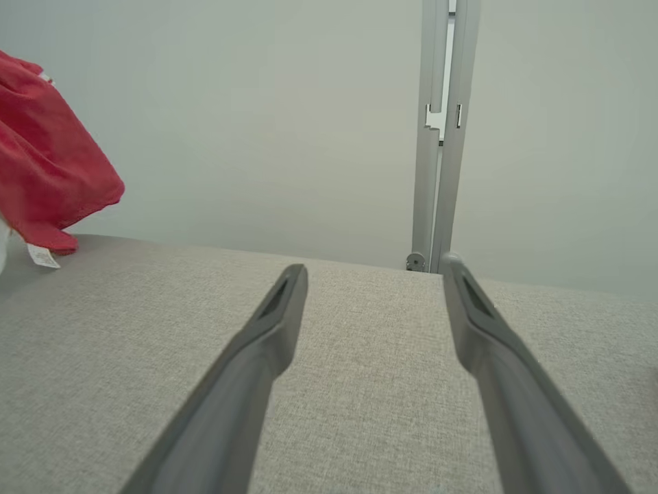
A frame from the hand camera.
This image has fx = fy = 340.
Distance from the grey metal post at (432, 137) to the spot at (496, 283), in m?

They're about 0.294 metres apart.

Please compare the spot at (278, 151) and the grey metal post at (432, 137) and say which is nearer to the camera.

The grey metal post at (432, 137) is closer.

Am I right that the spot at (250, 231) is closer to the camera than the spot at (617, 307), or not? (yes/no)

No

how far away is the spot at (496, 283) from the camera in this shot
[m]

Depth: 0.344 metres.

Which one is deeper in the image, the spot at (635, 167) or the spot at (545, 410)?

It would be the spot at (635, 167).

How far is the spot at (52, 318) from where the picture was taken, in m?

About 0.306 metres.

Judging from the image, how far is the spot at (52, 318) from the spot at (250, 231), in m?

Close to 0.457 metres.

